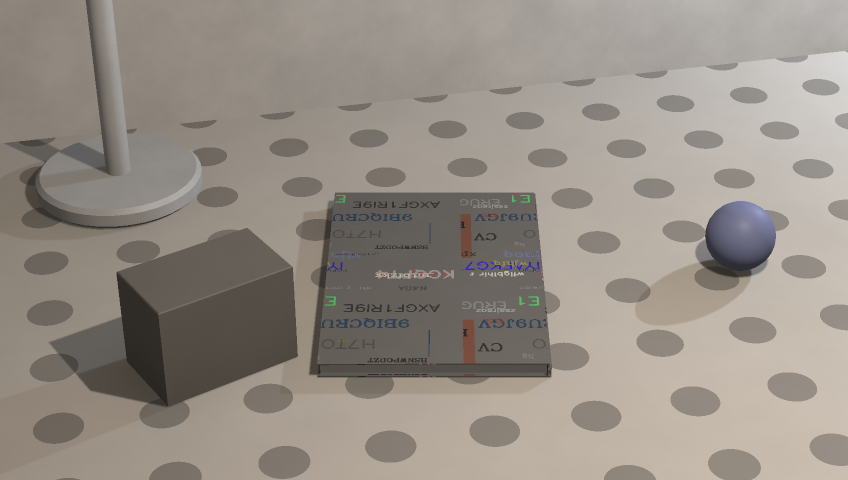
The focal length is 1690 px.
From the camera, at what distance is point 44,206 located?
111.0cm

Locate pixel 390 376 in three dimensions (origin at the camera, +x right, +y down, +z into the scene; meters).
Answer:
(-0.019, 0.077, 0.955)

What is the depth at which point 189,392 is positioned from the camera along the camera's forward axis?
93.7cm

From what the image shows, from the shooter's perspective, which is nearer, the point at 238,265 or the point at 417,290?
the point at 238,265

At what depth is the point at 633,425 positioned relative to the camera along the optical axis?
916 millimetres

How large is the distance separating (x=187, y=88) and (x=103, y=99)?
0.443 meters

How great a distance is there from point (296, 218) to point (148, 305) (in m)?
0.212

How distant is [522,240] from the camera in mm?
1062

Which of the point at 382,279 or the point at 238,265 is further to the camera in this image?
the point at 382,279

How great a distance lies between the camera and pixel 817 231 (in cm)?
108.7

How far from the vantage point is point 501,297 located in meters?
1.007

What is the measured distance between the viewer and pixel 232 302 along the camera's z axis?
0.926 meters

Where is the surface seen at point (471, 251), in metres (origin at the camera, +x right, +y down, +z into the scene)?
(0.029, 0.007, 1.051)

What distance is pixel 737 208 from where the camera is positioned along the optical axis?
1.029 metres

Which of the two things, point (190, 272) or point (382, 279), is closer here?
point (190, 272)

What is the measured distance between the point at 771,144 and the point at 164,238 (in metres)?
0.427

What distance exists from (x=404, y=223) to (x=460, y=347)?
0.141 meters

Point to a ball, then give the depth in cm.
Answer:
[740,235], 102.1 cm
